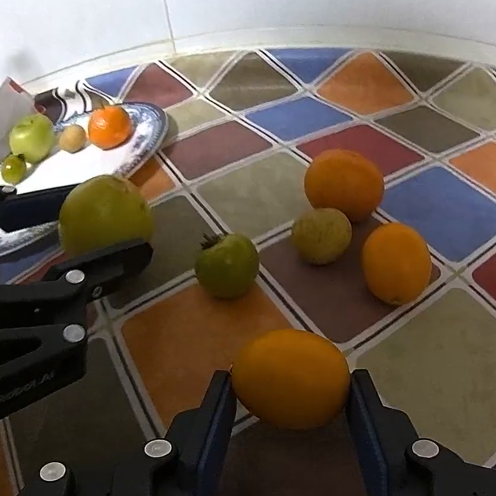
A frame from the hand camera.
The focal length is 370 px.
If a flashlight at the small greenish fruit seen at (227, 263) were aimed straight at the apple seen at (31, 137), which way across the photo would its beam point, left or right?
Left.

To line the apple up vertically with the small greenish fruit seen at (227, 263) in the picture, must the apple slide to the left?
No.

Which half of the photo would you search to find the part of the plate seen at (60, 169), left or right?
Left.

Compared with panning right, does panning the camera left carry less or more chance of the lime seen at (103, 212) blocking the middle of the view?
More.

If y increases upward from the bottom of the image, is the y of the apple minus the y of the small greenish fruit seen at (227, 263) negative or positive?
Positive.

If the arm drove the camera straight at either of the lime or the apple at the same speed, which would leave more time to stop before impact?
The apple.

